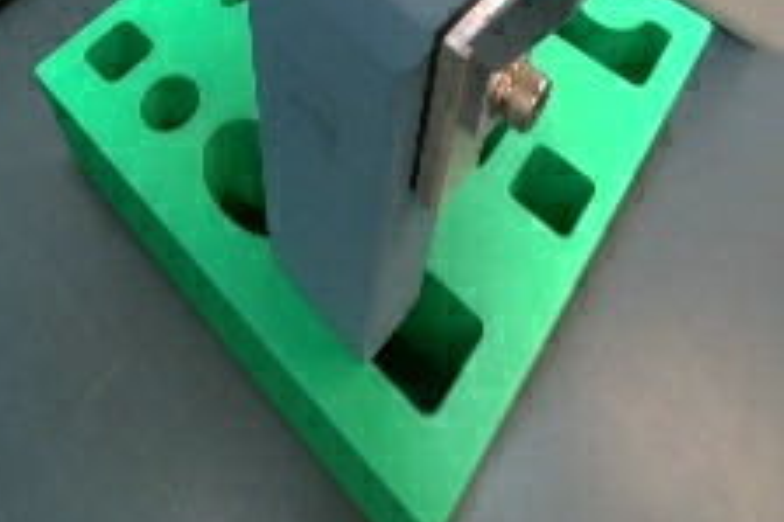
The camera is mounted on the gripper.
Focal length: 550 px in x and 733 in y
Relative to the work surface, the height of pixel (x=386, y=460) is 1.9 inches.
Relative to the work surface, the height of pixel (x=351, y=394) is 2.0 inches.
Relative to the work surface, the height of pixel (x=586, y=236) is 2.0 inches.
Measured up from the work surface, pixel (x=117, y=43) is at 1.7 inches.
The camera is 8.9 inches above the work surface.
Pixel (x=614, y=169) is 1.9 inches above the work surface.
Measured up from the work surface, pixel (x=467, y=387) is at 2.0 inches.
